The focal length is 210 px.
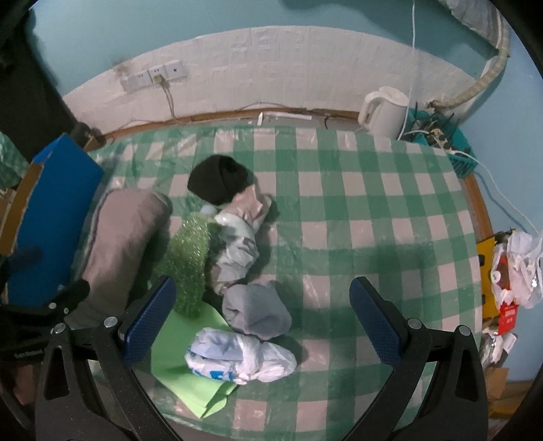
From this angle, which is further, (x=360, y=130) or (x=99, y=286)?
(x=360, y=130)

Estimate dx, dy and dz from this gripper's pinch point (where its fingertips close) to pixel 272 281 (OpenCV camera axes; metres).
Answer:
(0.010, 0.029, 0.088)

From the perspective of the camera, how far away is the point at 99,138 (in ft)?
3.009

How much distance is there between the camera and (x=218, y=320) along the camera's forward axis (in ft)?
0.598

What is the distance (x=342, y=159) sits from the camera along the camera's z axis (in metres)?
0.265

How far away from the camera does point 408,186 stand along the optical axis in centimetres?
24.1

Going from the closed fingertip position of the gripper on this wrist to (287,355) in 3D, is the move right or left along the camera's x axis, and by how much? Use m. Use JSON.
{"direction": "right", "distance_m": 0.021}

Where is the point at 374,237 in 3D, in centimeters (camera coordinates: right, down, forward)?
(13.3, 2.2, 22.4)

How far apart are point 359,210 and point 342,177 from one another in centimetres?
4.9

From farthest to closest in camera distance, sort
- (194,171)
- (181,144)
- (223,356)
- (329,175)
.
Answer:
(181,144), (329,175), (194,171), (223,356)

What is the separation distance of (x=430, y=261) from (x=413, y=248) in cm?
3.0

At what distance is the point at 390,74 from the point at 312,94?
34.5cm

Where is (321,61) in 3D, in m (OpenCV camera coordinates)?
(0.213, -0.574, 0.579)

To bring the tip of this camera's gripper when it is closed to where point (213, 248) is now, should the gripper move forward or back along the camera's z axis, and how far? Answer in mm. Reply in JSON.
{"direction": "forward", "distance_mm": 64}

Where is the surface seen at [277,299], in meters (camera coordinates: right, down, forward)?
(0.014, 0.072, 0.179)

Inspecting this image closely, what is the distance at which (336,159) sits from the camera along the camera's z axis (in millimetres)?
266

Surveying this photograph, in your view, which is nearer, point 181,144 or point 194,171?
point 194,171

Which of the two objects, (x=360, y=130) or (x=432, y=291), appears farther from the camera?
(x=360, y=130)

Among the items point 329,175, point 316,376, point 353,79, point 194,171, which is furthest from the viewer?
point 353,79

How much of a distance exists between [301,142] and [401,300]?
240mm

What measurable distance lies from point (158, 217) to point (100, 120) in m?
1.129

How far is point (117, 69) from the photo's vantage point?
1.861 ft

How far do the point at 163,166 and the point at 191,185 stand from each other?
86mm

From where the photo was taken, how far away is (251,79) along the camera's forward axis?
684 millimetres

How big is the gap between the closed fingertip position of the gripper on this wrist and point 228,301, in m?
0.078

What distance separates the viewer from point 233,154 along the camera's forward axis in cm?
28.1

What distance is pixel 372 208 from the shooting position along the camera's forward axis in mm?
239
